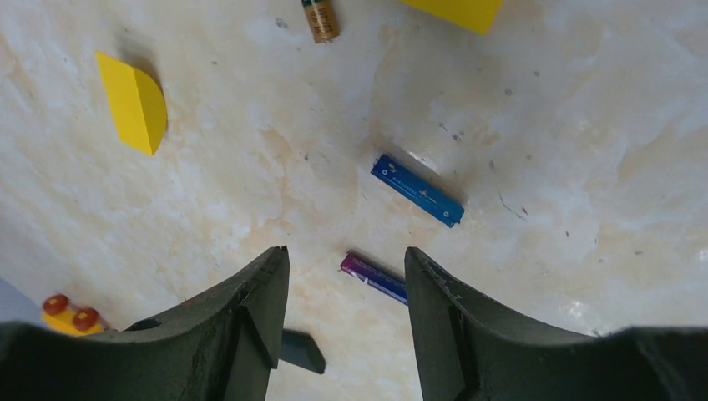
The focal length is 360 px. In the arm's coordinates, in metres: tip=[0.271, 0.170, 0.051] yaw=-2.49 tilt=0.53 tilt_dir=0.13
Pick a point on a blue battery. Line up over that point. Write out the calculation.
Blue battery: pixel (389, 171)
Where the gripper would land: (379, 207)
Gap right in the picture: about 0.007 m
Gap up in the picture: about 0.026 m
Picture right, in the arm's axes = (cos(yaw), sin(yaw)) = (cos(-2.49), sin(-2.49)) = (-0.795, -0.606)
Picture up, in the arm's axes = (-sin(yaw), cos(yaw)) = (0.606, -0.795)
Move = gap right * picture right + gap up * picture up = 0.007 * (-0.795, -0.606) + 0.026 * (0.606, -0.795) = (0.010, -0.025) m
Target = tip + move = (0.271, 0.170) + (0.010, -0.025) = (0.281, 0.145) m
Distance to move = sqrt(0.010^2 + (-0.025)^2) = 0.027 m
Already lined up (within 0.02 m)? 0.027 >= 0.02, so no
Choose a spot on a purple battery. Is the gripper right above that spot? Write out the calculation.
Purple battery: pixel (357, 266)
Where the gripper would land: (379, 207)
Gap right in the picture: about -0.008 m
Gap up in the picture: about -0.040 m
Picture right, in the arm's axes = (cos(yaw), sin(yaw)) = (cos(-2.49), sin(-2.49)) = (-0.795, -0.606)
Picture up, in the arm's axes = (-sin(yaw), cos(yaw)) = (0.606, -0.795)
Move = gap right * picture right + gap up * picture up = -0.008 * (-0.795, -0.606) + (-0.040) * (0.606, -0.795) = (-0.018, 0.037) m
Target = tip + move = (0.271, 0.170) + (-0.018, 0.037) = (0.253, 0.207) m
Distance to move = sqrt((-0.018)^2 + 0.037^2) = 0.041 m
Lined up (within 0.02 m)? 0.041 >= 0.02, so no
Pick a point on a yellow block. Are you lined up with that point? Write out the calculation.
Yellow block: pixel (136, 99)
Where the gripper would land: (379, 207)
Gap right in the picture: about -0.127 m
Gap up in the picture: about 0.039 m
Picture right, in the arm's axes = (cos(yaw), sin(yaw)) = (cos(-2.49), sin(-2.49)) = (-0.795, -0.606)
Picture up, in the arm's axes = (-sin(yaw), cos(yaw)) = (0.606, -0.795)
Move = gap right * picture right + gap up * picture up = -0.127 * (-0.795, -0.606) + 0.039 * (0.606, -0.795) = (0.125, 0.046) m
Target = tip + move = (0.271, 0.170) + (0.125, 0.046) = (0.396, 0.216) m
Distance to move = sqrt(0.125^2 + 0.046^2) = 0.133 m
Lined up (within 0.02 m)? 0.133 >= 0.02, so no
